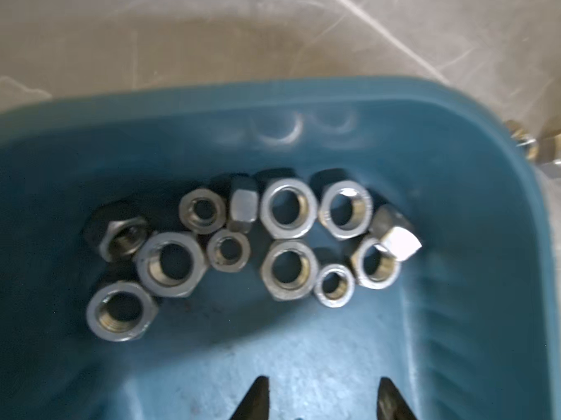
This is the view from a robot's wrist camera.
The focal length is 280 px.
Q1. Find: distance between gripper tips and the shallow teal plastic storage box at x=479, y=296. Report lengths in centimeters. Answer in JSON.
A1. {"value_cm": 7.0}

